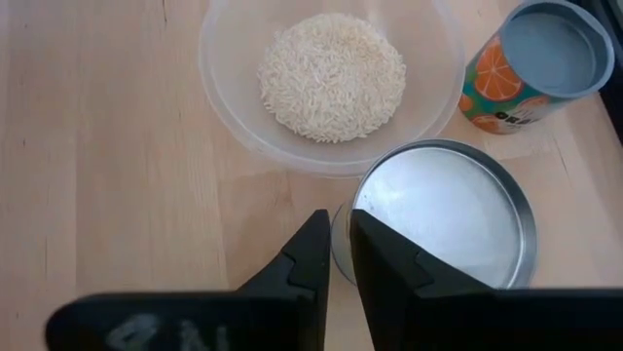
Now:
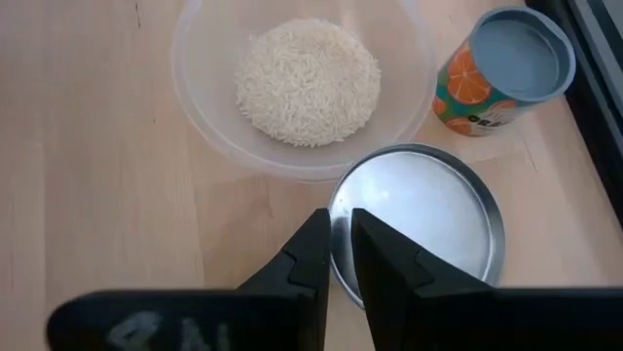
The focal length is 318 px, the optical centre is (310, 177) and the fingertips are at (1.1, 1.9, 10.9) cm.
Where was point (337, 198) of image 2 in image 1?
[361, 194]
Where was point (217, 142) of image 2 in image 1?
[243, 137]
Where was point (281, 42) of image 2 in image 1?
[306, 37]
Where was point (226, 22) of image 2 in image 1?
[251, 18]
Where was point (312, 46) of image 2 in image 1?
[336, 41]
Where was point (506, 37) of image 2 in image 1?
[539, 31]
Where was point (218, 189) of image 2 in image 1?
[242, 183]
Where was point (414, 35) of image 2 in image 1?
[441, 29]
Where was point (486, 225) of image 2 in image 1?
[519, 223]
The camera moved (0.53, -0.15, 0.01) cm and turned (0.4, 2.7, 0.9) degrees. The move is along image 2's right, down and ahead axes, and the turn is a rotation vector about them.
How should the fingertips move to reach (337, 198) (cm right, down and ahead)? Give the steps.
In image 1: (361, 194)
Lens distortion: small
Corrected for the turn = (361, 194) rotated by (-0.4, -2.7, -0.9) degrees = (346, 195)
Disparity in x = 346 - 337 = 9 px, too small to triangulate
Depth by eye ≈ 12.0 cm
Right of the camera = (x - centre x) · depth / focal length = (337 - 310) · 12.0 / 318 = 1.0 cm
Down from the camera = (y - centre y) · depth / focal length = (198 - 177) · 12.0 / 318 = 0.8 cm
Offset = (right, down, depth) - fingertips = (1.0, 0.8, 12.0) - (1.1, 1.9, 10.9) = (-0.1, -1.1, 1.1) cm
Between the fingers? maybe
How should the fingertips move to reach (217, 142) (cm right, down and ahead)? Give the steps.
In image 1: (243, 137)
Lens distortion: small
Corrected for the turn = (243, 137) rotated by (-0.4, -2.7, -0.9) degrees = (227, 140)
Disparity in x = 227 - 217 = 10 px
Pixels from centre = 227 - 310 = -83 px
Depth = (focal length · move right - pixels from centre · move ahead) / disparity = (318 · 0.53 - (-83) · 0.01) / 10 = (168.54 - (-0.83)) / 10 = 169.37 / 10 = 16.9 cm
Right of the camera = (x - centre x) · depth / focal length = (217 - 310) · 16.9 / 318 = -4.9 cm
Down from the camera = (y - centre y) · depth / focal length = (142 - 177) · 16.9 / 318 = -1.9 cm
Offset = (right, down, depth) - fingertips = (-4.9, -1.9, 16.9) - (1.1, 1.9, 10.9) = (-6.0, -3.8, 6.0) cm
Between the fingers? no
